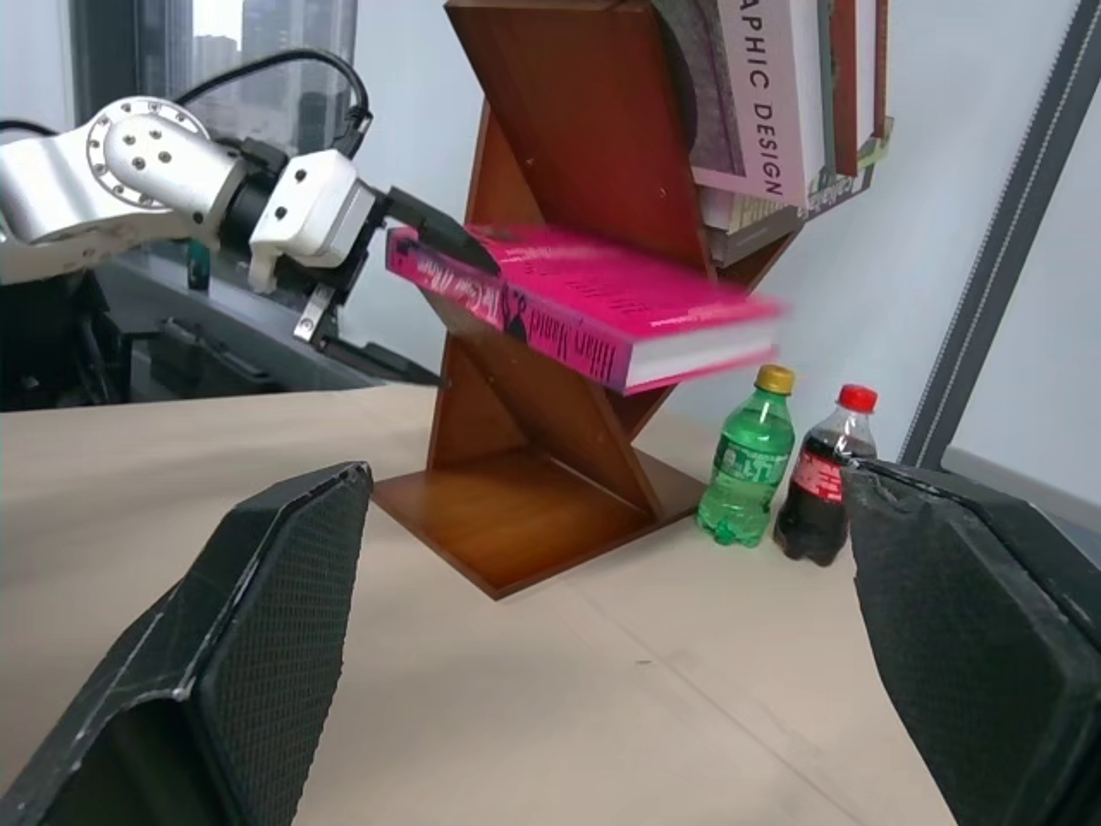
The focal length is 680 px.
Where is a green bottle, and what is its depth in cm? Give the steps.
Position in the image: (744, 462)
Opposite edges: (723, 544), (780, 367)
Apparent span = sqrt((780 - 723)^2 + (544 - 367)^2) = 186 px
Real span: about 15.8 cm
Depth = focal length * real span / apparent span = 680 * 15.8 / 186 = 57.8 cm
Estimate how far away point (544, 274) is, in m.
0.426
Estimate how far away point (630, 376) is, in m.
0.355
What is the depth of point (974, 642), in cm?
6.8
